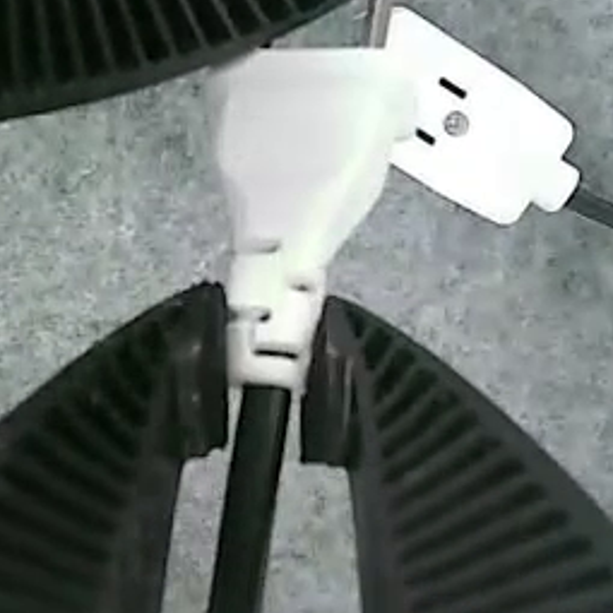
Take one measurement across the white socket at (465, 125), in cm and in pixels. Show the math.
Physical span: about 3.0 cm
Endpoints: (426, 185), (504, 69)
Span in pixels = sqrt((504 - 426)^2 + (185 - 69)^2) = 140 px
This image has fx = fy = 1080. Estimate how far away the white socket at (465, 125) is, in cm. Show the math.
Distance from the camera = focal length * physical span / span in pixels = 1080 * 3.0 / 140 = 23.1 cm
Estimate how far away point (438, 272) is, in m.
0.266
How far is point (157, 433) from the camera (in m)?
0.102
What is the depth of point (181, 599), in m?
0.280
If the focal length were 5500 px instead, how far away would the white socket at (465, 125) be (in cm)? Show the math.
Distance from the camera = focal length * physical span / span in pixels = 5500 * 3.0 / 140 = 117.9 cm
